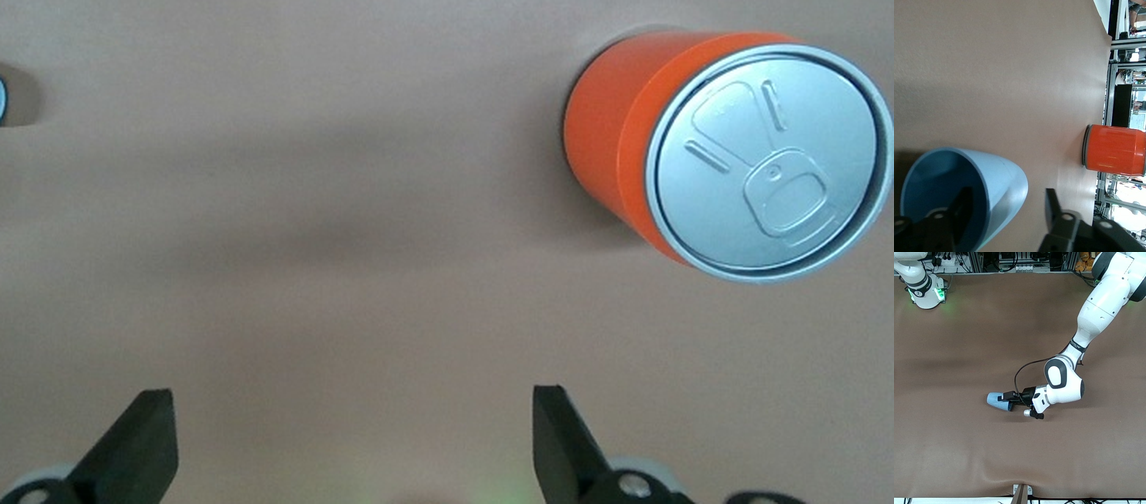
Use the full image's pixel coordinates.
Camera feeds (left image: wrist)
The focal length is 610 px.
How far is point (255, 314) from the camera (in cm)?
66.1
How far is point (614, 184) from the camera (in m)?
0.464
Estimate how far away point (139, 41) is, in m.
0.602
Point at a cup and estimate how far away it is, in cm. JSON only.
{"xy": [643, 141], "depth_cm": 41.3}
